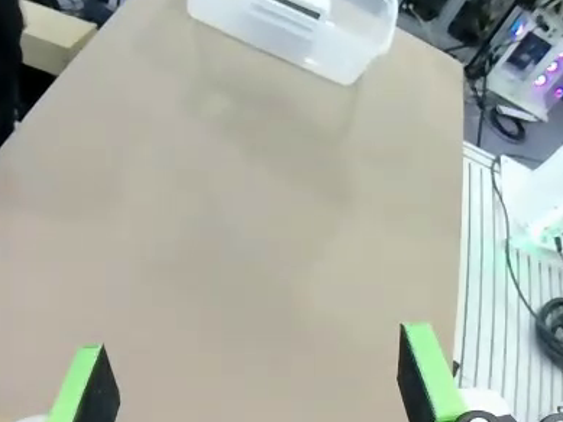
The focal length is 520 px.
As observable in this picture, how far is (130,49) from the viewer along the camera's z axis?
2.289 feet

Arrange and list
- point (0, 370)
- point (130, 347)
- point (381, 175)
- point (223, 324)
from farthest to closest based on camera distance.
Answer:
point (381, 175)
point (223, 324)
point (130, 347)
point (0, 370)

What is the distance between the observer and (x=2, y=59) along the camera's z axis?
60.8 cm

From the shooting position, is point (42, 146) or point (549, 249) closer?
point (42, 146)

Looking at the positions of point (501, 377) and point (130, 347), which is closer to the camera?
point (130, 347)

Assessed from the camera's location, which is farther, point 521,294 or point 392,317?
point 521,294

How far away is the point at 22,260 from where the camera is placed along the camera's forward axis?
1.607 feet

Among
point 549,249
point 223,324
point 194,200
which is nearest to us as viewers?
point 223,324

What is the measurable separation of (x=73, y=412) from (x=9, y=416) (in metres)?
0.388

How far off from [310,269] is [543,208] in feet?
1.873

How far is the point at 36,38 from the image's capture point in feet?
4.960

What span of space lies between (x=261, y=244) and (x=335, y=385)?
17.9 cm

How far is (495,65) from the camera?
8.249 ft

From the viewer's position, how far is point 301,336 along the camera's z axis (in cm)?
56.0

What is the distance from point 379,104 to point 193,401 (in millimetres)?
547

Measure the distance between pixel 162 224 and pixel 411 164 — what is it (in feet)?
1.291

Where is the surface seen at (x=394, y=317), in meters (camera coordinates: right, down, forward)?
(0.136, 0.127, 0.613)

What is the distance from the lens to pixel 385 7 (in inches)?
32.63

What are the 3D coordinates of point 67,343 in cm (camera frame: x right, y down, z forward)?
(-20.4, 12.8, 46.6)

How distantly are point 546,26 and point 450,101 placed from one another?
1924 millimetres

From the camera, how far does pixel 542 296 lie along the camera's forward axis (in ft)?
2.995

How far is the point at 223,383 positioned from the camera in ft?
1.642

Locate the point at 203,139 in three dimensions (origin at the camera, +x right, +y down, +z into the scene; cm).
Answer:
(-9.8, -9.1, 65.6)
